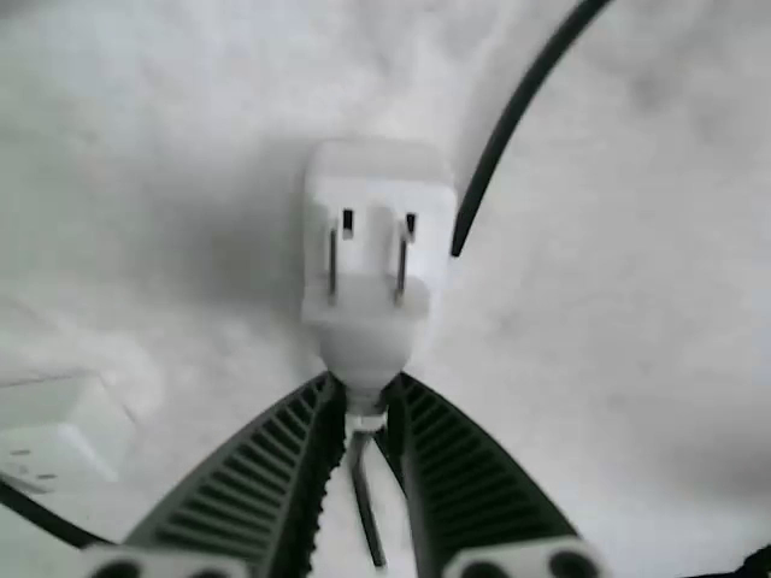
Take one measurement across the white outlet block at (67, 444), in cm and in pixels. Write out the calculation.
Real size ≈ 3.4 cm
Edge pixels: (67, 378), (67, 488)
Size in the image = 488 - 378 = 110 px
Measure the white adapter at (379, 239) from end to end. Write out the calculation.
Real size ≈ 5.8 cm
Edge pixels: (376, 391), (382, 140)
Size in the image = √((382 - 376)² + (391 - 140)²) = 251 px
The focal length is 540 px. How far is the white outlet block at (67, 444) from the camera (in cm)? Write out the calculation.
Depth = focal length × real size / size in the image = 540 × 3.4 / 110 = 16.7 cm
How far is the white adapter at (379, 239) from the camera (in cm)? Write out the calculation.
Depth = focal length × real size / size in the image = 540 × 5.8 / 251 = 12.5 cm
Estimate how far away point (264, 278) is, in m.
0.15
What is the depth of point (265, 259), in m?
0.15
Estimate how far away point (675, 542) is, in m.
0.23
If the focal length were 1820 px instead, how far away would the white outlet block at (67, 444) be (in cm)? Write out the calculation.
Depth = focal length × real size / size in the image = 1820 × 3.4 / 110 = 56.3 cm
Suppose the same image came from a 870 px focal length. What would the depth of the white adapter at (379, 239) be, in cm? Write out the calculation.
Depth = focal length × real size / size in the image = 870 × 5.8 / 251 = 20.1 cm
